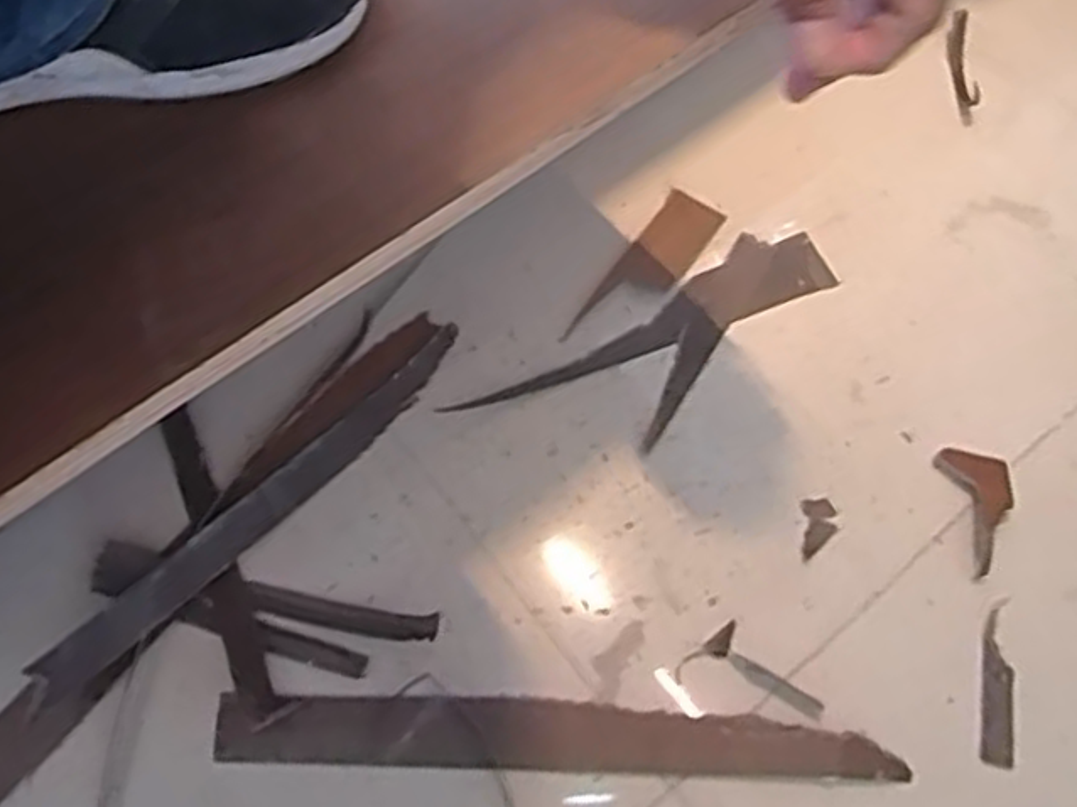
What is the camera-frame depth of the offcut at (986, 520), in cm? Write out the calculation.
Edge pixels: (943, 447), (989, 573)
Actual span across the view ≈ 8.8 cm
Span in the image = √((989 - 943)² + (573 - 447)²) = 134 px
Focal length ≈ 1010 px
Distance = focal length · actual span / span in the image = 1010 · 8.8 / 134 = 66.3 cm
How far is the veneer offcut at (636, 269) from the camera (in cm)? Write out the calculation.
Edge pixels: (681, 190), (564, 340)
Actual span across the view ≈ 14.8 cm
Span in the image = √((681 - 564)² + (340 - 190)²) = 190 px
Distance = focal length · actual span / span in the image = 1010 · 14.8 / 190 = 78.7 cm
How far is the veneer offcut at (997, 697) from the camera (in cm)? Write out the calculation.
Edge pixels: (997, 603), (997, 768)
Actual span across the view ≈ 10.0 cm
Span in the image = 768 - 603 = 165 px
Distance = focal length · actual span / span in the image = 1010 · 10.0 / 165 = 61.2 cm
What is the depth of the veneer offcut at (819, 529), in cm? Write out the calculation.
Edge pixels: (809, 498), (809, 561)
Actual span across the view ≈ 4.2 cm
Span in the image = 561 - 498 = 63 px
Distance = focal length · actual span / span in the image = 1010 · 4.2 / 63 = 67.3 cm
